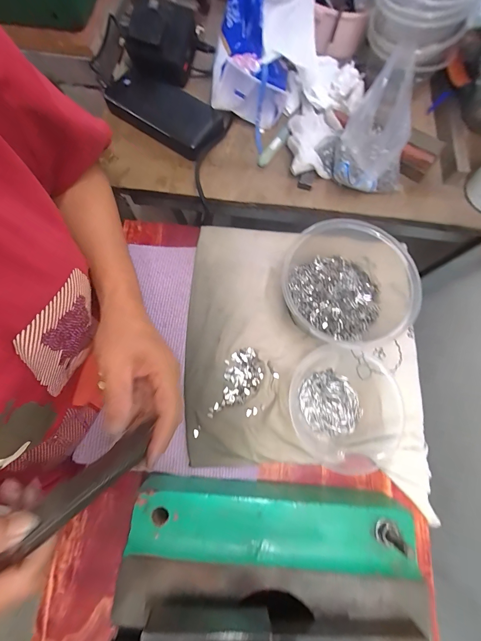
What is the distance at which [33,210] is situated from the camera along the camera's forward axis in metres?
0.179

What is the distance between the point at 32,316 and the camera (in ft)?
0.588

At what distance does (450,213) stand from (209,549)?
1.521ft

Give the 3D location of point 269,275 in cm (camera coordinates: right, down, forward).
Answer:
(3.9, -5.9, 35.4)

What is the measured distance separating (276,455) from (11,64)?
1.190ft

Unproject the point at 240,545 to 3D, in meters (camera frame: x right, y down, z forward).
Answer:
(0.000, 0.195, 0.232)

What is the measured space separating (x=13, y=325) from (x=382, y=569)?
34.1cm

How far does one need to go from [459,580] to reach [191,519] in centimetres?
48.5

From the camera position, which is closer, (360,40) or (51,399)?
(51,399)

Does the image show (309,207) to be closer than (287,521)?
No

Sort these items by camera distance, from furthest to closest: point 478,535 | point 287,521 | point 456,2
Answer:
point 478,535
point 456,2
point 287,521

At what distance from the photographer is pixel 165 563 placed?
223 millimetres

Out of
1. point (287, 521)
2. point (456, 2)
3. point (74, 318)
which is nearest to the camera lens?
point (74, 318)

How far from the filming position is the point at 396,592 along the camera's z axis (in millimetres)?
220

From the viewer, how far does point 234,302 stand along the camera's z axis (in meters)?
0.339

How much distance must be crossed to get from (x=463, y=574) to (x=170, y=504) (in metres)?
0.507

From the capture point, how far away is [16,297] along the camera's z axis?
0.168 metres

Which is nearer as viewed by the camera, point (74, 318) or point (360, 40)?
point (74, 318)

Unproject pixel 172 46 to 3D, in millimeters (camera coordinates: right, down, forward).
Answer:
(-89, -362, 353)

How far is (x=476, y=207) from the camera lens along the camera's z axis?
346mm

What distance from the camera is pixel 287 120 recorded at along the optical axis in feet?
1.244

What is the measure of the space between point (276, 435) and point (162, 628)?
0.168 metres

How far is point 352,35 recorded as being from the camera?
0.385 m
